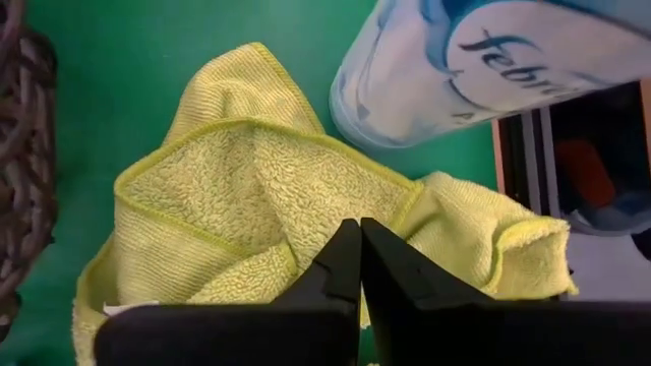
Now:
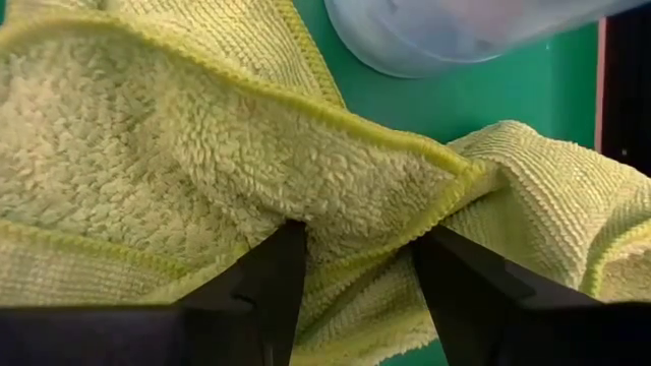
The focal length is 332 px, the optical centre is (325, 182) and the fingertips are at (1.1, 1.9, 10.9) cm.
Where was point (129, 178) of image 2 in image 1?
[227, 201]
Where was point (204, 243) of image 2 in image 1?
[262, 240]
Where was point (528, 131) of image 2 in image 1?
[446, 175]
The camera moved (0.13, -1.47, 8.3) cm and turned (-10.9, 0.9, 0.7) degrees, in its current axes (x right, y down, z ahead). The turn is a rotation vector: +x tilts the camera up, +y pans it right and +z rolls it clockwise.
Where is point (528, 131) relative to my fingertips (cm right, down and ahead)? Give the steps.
Match in image 1: (446, 175)
Lens distortion: small
Corrected for the turn = (446, 175) rotated by (10.9, -0.9, -0.7) degrees = (442, 110)
Parallax in x = 442 − 528 = -86 px
Pixels from centre = 442 − 325 = 117 px
Depth = (focal length × move right − pixels from centre × move ahead) / parallax = (332 × 0.13 − 117 × 8.3) / (-86) = (43.16 − 971.1) / (-86) = -927.94 / (-86) = 10.8 cm
Right of the camera = (x − centre x) × depth / focal length = (528 − 325) × 10.8 / 332 = 6.6 cm
Down from the camera = (y − centre y) × depth / focal length = (131 − 182) × 10.8 / 332 = -1.7 cm
From the fingertips = (right, down, depth) − fingertips = (6.6, -1.7, 10.8) − (1.1, 1.9, 10.9) = (5.5, -3.6, -0.1) cm
Between the fingers? no
